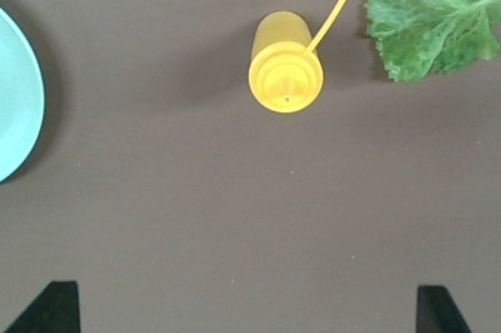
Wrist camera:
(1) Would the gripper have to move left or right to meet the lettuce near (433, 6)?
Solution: right
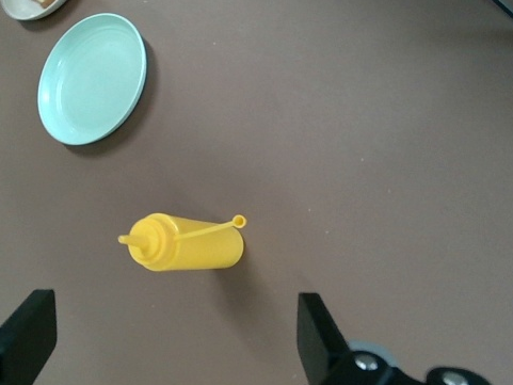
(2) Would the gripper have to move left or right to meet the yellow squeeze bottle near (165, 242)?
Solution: left
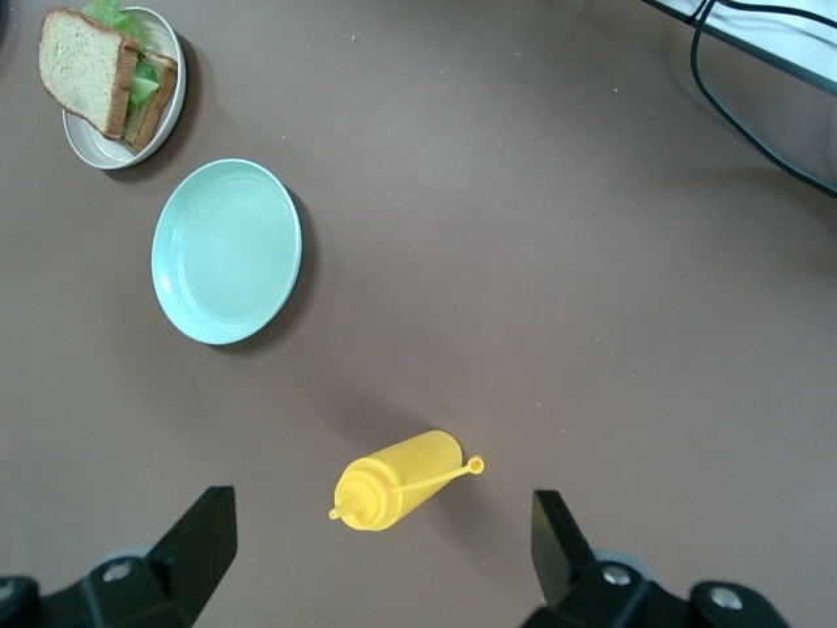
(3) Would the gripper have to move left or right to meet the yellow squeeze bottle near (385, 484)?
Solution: left
